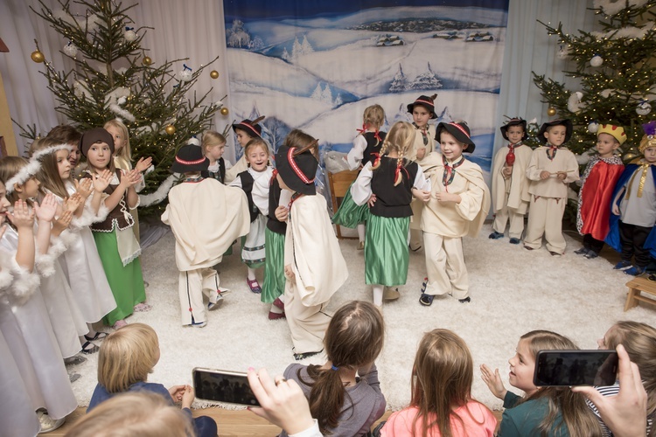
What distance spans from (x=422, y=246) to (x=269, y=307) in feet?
6.65

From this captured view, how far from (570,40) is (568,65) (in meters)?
0.74

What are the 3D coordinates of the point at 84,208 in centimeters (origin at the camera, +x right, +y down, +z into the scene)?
(-163, -7, 315)

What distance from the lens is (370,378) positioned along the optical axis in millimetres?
2049

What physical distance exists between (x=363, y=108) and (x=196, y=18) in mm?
2354

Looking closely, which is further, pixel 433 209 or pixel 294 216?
pixel 433 209

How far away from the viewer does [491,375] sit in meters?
2.15

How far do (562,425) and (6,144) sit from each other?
14.6ft

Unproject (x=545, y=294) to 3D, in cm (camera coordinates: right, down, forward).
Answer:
(190, 67, 412)

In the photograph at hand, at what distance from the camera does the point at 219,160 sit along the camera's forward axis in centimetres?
466

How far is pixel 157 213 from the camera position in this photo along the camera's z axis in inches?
222

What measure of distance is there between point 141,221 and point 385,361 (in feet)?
12.0

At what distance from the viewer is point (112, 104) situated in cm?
469

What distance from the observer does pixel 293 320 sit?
3268 millimetres

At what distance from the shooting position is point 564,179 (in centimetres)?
486

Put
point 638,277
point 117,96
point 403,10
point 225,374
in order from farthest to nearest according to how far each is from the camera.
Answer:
point 403,10 > point 117,96 > point 638,277 > point 225,374

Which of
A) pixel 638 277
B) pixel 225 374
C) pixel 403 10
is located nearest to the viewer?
pixel 225 374

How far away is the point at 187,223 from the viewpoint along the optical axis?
3.44 metres

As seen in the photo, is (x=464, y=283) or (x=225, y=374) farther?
(x=464, y=283)

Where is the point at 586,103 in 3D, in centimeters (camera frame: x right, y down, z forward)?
(291, -129, 530)

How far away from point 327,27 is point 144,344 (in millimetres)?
5066

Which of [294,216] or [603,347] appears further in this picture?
[294,216]

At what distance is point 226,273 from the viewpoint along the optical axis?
4.59 meters
